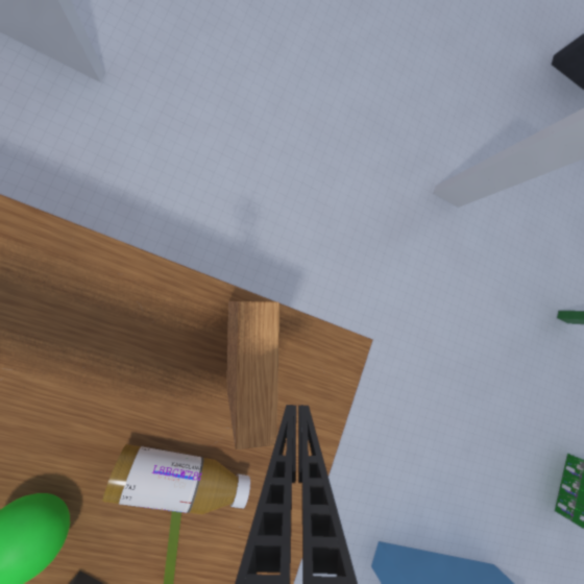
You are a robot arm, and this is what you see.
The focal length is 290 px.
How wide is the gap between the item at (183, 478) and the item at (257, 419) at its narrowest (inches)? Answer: 2.8 inches.
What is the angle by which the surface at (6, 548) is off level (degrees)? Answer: 25 deg.
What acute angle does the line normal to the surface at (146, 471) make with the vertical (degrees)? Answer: 38 deg.
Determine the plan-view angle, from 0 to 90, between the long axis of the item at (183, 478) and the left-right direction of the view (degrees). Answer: 18 deg.
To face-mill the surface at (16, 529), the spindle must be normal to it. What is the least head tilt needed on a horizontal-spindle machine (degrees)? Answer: 42 deg.
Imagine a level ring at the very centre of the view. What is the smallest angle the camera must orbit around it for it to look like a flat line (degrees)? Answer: 75 deg.
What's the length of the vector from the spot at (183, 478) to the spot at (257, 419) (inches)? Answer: 5.9 inches.
